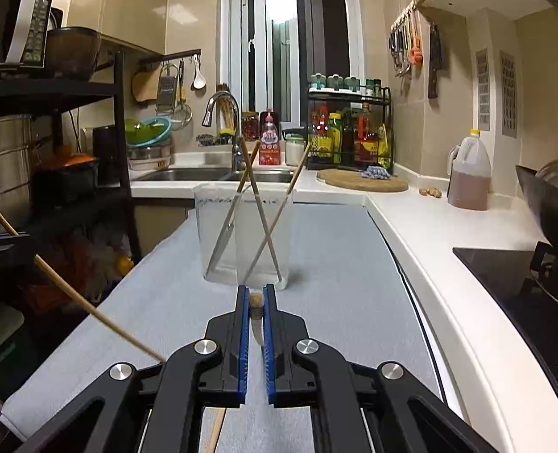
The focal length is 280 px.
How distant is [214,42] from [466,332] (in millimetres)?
1546

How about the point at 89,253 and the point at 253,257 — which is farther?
the point at 89,253

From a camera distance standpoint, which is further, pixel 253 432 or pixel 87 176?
pixel 87 176

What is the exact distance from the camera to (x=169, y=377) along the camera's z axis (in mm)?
57

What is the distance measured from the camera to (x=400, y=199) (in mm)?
774

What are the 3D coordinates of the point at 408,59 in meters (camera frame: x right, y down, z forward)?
(0.520, -0.641, 0.833)

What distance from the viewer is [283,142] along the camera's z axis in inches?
53.22

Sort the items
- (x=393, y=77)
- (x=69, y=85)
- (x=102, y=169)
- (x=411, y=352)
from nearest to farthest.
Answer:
(x=411, y=352) → (x=69, y=85) → (x=102, y=169) → (x=393, y=77)

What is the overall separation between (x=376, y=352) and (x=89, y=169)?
2.915 feet

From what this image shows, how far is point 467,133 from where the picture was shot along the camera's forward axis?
782 millimetres

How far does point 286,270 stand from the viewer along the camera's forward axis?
0.423 m

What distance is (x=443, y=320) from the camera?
27.6 centimetres

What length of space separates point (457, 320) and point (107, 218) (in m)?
1.094

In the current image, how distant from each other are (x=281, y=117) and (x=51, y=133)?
1133mm

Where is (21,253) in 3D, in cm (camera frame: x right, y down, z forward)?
(-16.3, 1.7, 11.5)

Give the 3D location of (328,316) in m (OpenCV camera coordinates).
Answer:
(0.069, 0.124, 0.361)

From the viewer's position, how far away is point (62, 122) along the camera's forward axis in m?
0.800

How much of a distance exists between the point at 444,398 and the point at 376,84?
1257 mm

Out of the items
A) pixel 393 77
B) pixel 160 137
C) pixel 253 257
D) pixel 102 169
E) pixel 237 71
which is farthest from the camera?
pixel 237 71

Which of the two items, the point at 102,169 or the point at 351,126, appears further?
the point at 351,126

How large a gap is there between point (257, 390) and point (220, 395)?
223 mm

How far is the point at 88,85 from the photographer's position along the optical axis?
570 mm

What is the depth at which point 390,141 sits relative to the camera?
110.2cm
